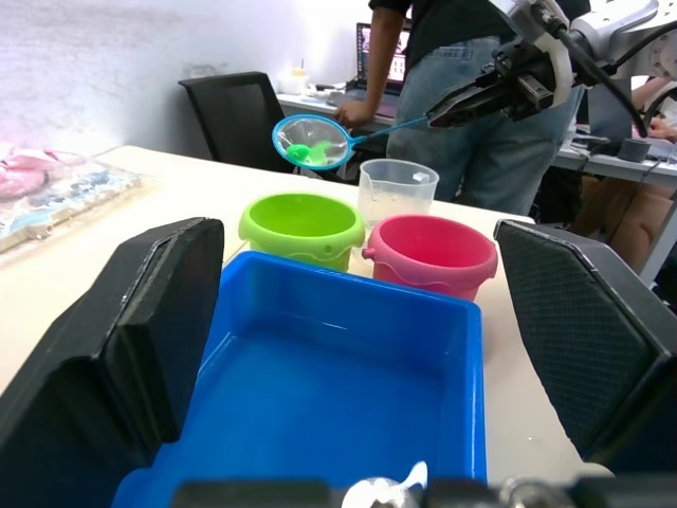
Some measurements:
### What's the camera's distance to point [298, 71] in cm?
152.9cm

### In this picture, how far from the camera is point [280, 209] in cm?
43.0cm

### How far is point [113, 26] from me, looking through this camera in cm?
75.9cm

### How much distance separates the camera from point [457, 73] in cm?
83.9cm

